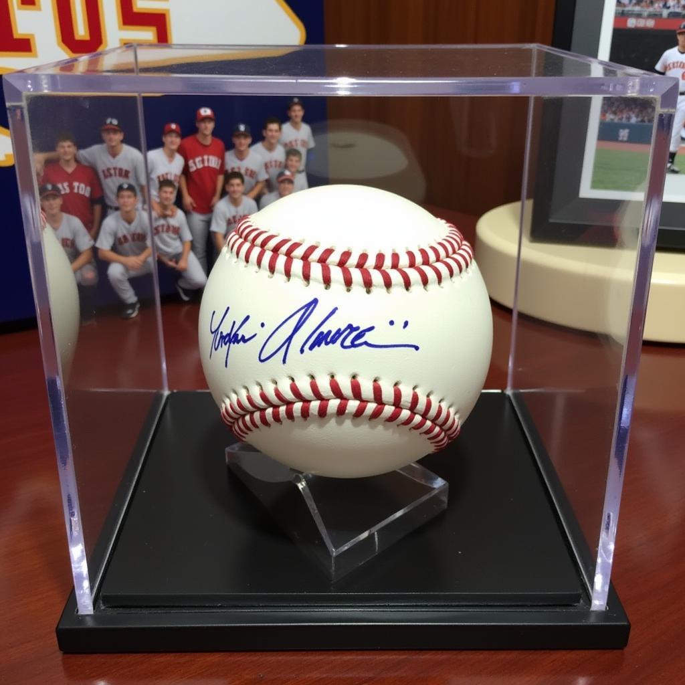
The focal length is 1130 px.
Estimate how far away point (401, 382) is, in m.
0.259
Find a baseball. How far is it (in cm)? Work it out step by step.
Location: (344, 331)
Opposite edges: (211, 273), (480, 390)
Apparent span = √((480 − 211)² + (390 − 273)²) = 293 px
Actual span ≈ 6.8 cm
Distance = focal length × actual span ÷ apparent span = 1130 × 6.8 ÷ 293 = 26.2 cm
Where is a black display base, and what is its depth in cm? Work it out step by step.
Location: (386, 601)
Opposite edges: (69, 601), (611, 593)
Apparent span = √((611 − 69)² + (601 − 593)²) = 542 px
Actual span ≈ 13.1 cm
Distance = focal length × actual span ÷ apparent span = 1130 × 13.1 ÷ 542 = 27.3 cm
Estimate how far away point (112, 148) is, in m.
0.321
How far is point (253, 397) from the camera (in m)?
0.263
